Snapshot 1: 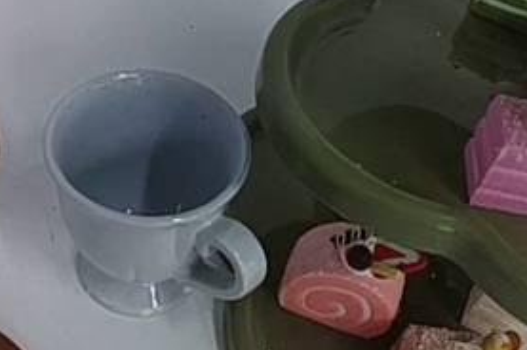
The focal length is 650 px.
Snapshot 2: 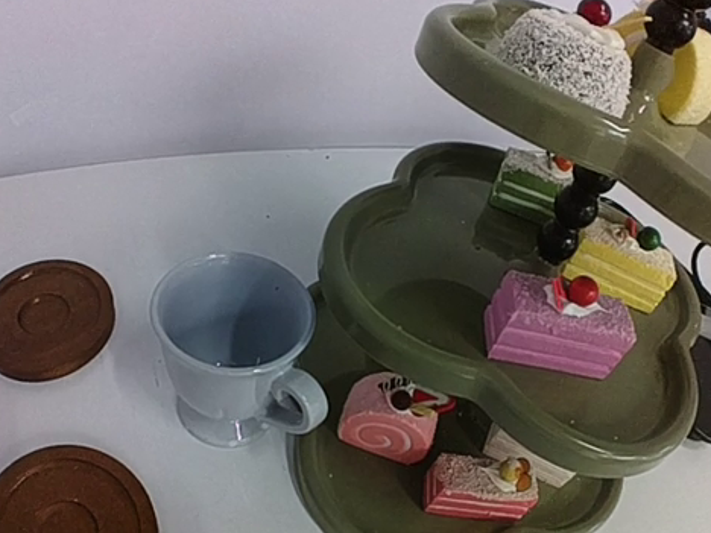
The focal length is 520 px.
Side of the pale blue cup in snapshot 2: left.
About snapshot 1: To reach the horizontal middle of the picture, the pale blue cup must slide right.
